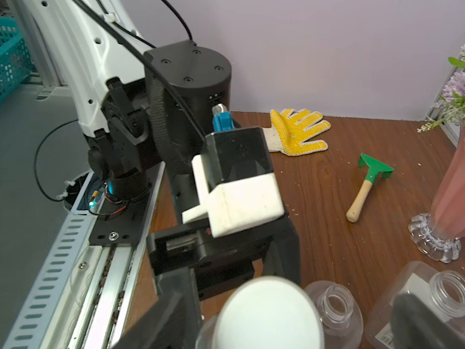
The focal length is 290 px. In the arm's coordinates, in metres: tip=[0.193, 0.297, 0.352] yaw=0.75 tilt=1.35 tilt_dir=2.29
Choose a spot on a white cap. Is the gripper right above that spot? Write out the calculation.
White cap: at (269, 340)
Going straight down, the gripper lands at: (277, 312)
Offset right in the image ≈ -0.003 m
Offset up in the image ≈ -0.007 m
Image right, in the arm's axes = (cos(yaw), sin(yaw)) = (cos(0.75), sin(0.75)) = (0.732, 0.682)
Image up, in the arm's axes = (-sin(yaw), cos(yaw)) = (-0.682, 0.732)
Move = offset right * image right + offset up * image up = -0.003 * (0.732, 0.682) + (-0.007) * (-0.682, 0.732) = (0.003, -0.007) m
Target = tip + move = (0.193, 0.297) + (0.003, -0.007) = (0.196, 0.290) m
Distance to move = sqrt(0.003^2 + (-0.007)^2) = 0.008 m
Lined up (within 0.02 m)? 0.008 < 0.02, so yes
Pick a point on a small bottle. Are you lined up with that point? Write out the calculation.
Small bottle: at (340, 313)
Going straight down, the gripper lands at: (277, 312)
Offset right in the image ≈ 0.089 m
Offset up in the image ≈ 0.077 m
Image right, in the arm's axes = (cos(yaw), sin(yaw)) = (cos(0.75), sin(0.75)) = (0.732, 0.682)
Image up, in the arm's axes = (-sin(yaw), cos(yaw)) = (-0.682, 0.732)
Move = offset right * image right + offset up * image up = 0.089 * (0.732, 0.682) + 0.077 * (-0.682, 0.732) = (0.013, 0.117) m
Target = tip + move = (0.193, 0.297) + (0.013, 0.117) = (0.206, 0.414) m
Distance to move = sqrt(0.013^2 + 0.117^2) = 0.118 m
Lined up (within 0.02 m)? 0.118 >= 0.02, so no
